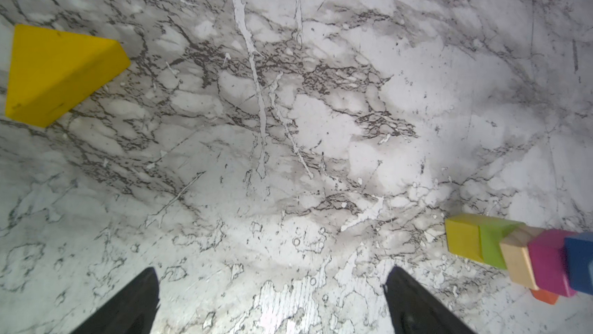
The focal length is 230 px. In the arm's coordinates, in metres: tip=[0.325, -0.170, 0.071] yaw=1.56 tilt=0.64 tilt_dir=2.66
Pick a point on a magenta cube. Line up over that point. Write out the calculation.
Magenta cube: at (546, 246)
Spot straight below the gripper: (236, 238)
Error right in the picture ≈ 0.191 m
Error up in the picture ≈ -0.004 m
Picture right, in the arm's axes = (cos(yaw), sin(yaw)) = (cos(1.56), sin(1.56)) = (0.011, 1.000)
Picture up, in the arm's axes = (-sin(yaw), cos(yaw)) = (-1.000, 0.011)
Move = error right × picture right + error up × picture up = 0.191 × (0.011, 1.000) + (-0.004) × (-1.000, 0.011) = (0.006, 0.191) m
New position = tip + move = (0.325, -0.170) + (0.006, 0.191) = (0.331, 0.021) m
Distance to move = √(0.006² + 0.191²) = 0.191 m
Already lined up (within 0.02 m)? 0.191 ≥ 0.02, so no
